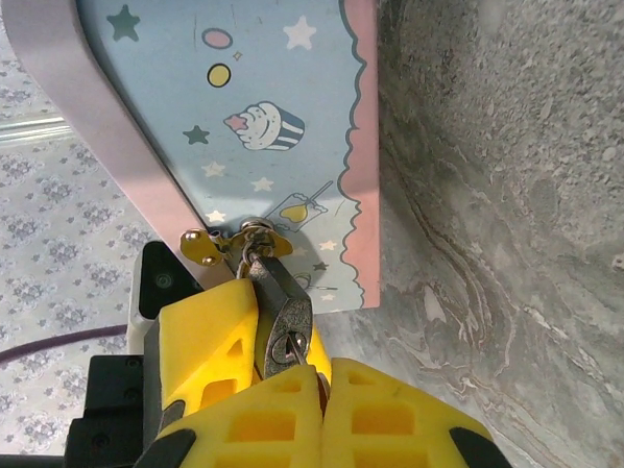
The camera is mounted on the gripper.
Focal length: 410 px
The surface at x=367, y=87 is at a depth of 4.2 inches.
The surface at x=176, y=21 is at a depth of 3.6 inches.
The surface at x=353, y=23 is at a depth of 3.8 inches.
